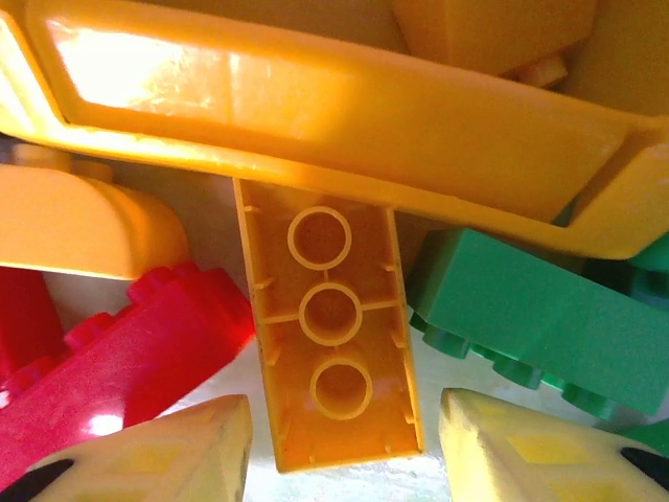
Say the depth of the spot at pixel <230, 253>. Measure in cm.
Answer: 10.6 cm
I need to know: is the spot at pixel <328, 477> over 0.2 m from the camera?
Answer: no
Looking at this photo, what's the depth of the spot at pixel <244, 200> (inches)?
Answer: 3.3 in
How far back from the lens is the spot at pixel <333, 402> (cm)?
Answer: 8.8 cm
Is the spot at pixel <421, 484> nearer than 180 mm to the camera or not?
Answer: yes
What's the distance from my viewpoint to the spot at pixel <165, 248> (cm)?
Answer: 8.7 cm
